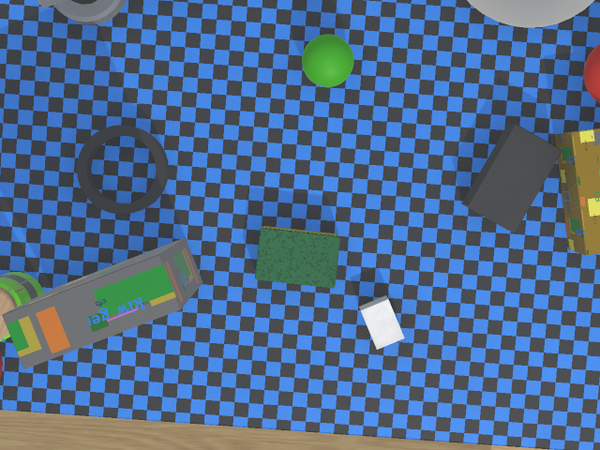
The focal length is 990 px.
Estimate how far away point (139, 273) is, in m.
0.914
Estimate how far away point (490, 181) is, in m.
1.073
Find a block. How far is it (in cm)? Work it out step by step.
Pixel: (382, 322)
Edges: (373, 301), (390, 343)
Size in pixels = sqrt((390 - 373)^2 + (343 - 301)^2) = 45 px
True size ≈ 5.0 cm
Depth = focal length * true size / size in pixels = 990 * 5.0 / 45 = 110.0 cm
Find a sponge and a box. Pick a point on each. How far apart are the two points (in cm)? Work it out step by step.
Sponge: pixel (297, 257), depth ≈ 108.4 cm
Box: pixel (512, 177), depth ≈ 107.3 cm
Difference across the image ≈ 24.7 cm
Depth difference = 108.4 - 107.3 = 1.1 cm
Total distance = sqrt(difference across the image^2 + depth difference^2) = sqrt(24.7^2 + 1.1^2) = 24.7 cm
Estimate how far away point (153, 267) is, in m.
0.914
